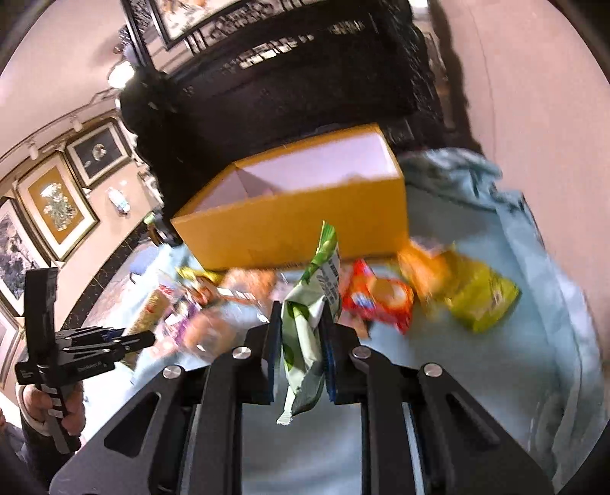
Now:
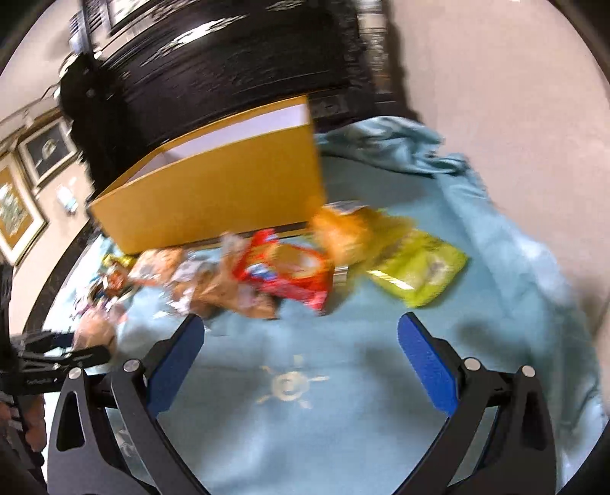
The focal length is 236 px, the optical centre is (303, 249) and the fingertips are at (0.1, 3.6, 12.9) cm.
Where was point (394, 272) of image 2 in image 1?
[464, 303]
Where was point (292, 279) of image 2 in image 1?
[387, 308]
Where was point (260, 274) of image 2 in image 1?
[362, 303]
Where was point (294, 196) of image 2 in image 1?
[383, 233]
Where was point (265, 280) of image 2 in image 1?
[367, 308]
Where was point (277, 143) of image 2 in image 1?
[373, 191]
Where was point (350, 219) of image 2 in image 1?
[434, 259]
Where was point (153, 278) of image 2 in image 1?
[246, 295]
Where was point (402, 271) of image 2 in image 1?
[471, 302]
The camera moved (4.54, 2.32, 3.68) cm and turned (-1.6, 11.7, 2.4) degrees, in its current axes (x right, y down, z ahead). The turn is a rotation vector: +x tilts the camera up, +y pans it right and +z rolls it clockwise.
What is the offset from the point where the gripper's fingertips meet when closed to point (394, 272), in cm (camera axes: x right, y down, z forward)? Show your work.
In image 1: (464, 303)
Lens distortion: too large to triangulate
Estimated depth: about 18.2 cm
Right of the camera: about 7.5 cm
Down from the camera: about 1.9 cm
From the fingertips = (right, down, depth) - fingertips = (7.5, 1.9, 18.2) - (0.1, 3.6, 12.9) = (7.4, -1.7, 5.3) cm
Between the fingers? no
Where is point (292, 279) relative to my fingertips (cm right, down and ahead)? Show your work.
In image 1: (387, 308)
Lens distortion: too large to triangulate
Estimated depth: about 18.1 cm
Right of the camera = (x - centre x) * depth / focal length = (292 - 303) * 18.1 / 236 = -0.8 cm
Down from the camera = (y - centre y) * depth / focal length = (279 - 249) * 18.1 / 236 = 2.3 cm
From the fingertips = (right, down, depth) - fingertips = (-0.8, 2.3, 18.1) - (0.1, 3.6, 12.9) = (-0.9, -1.3, 5.2) cm
Between the fingers? no
